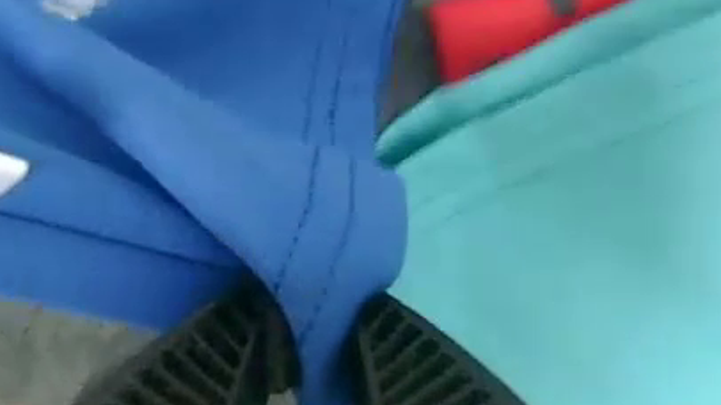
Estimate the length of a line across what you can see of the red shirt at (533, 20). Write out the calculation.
True size ≈ 5.1 cm
Edges: (433, 43), (624, 0)
Size in pixels = sqrt((624 - 433)^2 + (43 - 0)^2) = 196 px
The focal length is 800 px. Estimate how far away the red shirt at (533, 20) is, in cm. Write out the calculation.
Distance = focal length * true size / size in pixels = 800 * 5.1 / 196 = 20.8 cm
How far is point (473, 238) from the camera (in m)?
0.184
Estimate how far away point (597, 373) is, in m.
0.187
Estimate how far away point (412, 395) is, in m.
0.106
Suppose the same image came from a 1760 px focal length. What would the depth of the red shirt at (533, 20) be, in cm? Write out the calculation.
Distance = focal length * true size / size in pixels = 1760 * 5.1 / 196 = 45.8 cm
